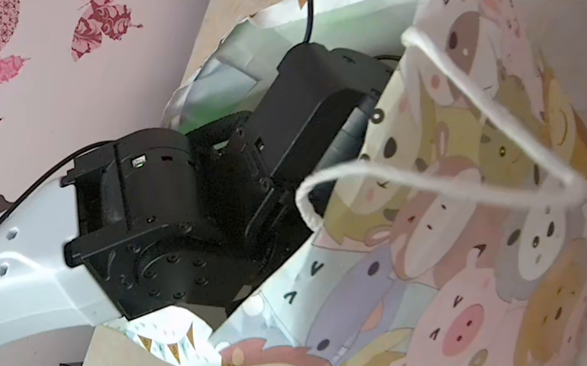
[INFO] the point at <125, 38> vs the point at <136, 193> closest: the point at <136, 193>
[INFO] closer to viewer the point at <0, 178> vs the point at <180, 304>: the point at <180, 304>
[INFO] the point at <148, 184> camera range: 24.2cm
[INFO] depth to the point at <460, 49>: 23.8cm
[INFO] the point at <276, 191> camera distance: 24.8cm
